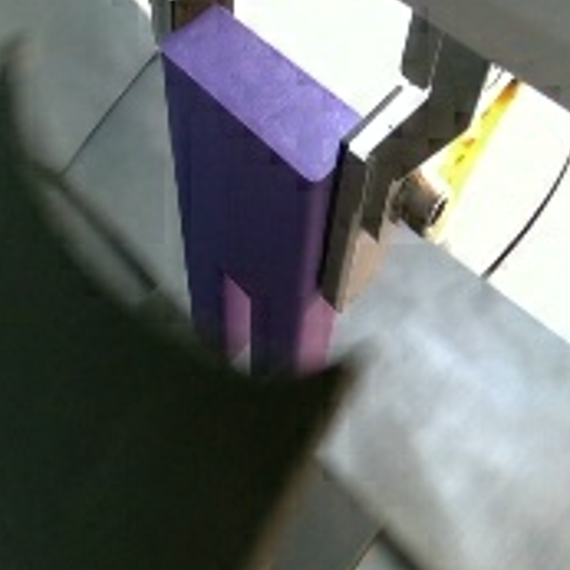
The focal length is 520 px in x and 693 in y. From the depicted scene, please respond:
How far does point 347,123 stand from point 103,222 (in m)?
0.34

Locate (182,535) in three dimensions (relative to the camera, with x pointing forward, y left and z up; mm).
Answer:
(90, 18, -34)

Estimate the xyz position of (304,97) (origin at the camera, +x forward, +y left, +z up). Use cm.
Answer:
(12.3, -0.4, 3.3)

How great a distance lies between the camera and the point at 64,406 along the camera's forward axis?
4.22 inches

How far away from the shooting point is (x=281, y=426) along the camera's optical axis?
86mm

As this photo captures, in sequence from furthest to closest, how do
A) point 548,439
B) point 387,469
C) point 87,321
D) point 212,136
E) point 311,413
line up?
point 548,439 > point 387,469 > point 212,136 > point 87,321 > point 311,413

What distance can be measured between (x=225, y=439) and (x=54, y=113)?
431mm

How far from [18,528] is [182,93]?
8.7cm

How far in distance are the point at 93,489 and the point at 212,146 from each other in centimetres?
6.9

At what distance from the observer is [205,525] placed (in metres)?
0.09

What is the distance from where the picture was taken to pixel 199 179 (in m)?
0.14

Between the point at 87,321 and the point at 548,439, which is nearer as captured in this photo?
the point at 87,321

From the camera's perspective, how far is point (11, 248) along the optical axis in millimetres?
122

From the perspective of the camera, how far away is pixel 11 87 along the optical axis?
132 mm

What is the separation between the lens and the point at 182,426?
0.09 metres

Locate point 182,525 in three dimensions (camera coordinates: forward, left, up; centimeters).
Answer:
(9.1, 1.8, -3.2)

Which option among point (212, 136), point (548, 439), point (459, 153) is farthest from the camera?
point (459, 153)

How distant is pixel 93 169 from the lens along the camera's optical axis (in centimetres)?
46.1

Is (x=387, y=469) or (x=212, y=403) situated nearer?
(x=212, y=403)

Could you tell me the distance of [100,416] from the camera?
102 mm

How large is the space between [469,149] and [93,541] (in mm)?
482

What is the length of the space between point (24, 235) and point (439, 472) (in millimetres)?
268

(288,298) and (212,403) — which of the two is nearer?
(212,403)
